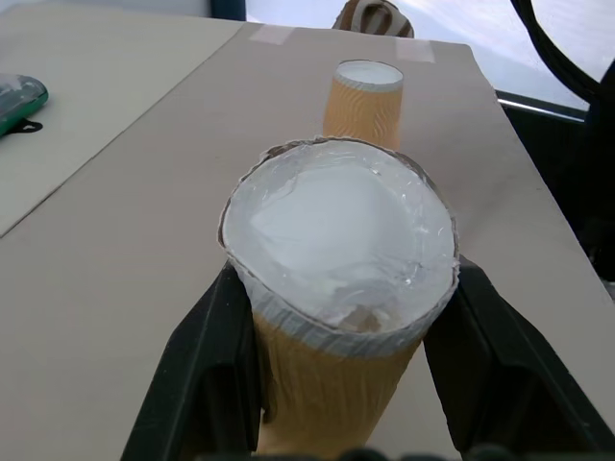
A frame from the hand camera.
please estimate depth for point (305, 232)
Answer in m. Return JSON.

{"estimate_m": 0.071}

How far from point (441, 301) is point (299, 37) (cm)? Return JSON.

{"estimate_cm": 64.0}

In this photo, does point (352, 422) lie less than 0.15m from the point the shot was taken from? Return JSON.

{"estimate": true}

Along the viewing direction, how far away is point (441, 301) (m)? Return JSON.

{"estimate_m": 0.067}

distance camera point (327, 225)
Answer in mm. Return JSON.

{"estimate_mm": 73}

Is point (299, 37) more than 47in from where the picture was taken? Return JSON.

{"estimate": false}

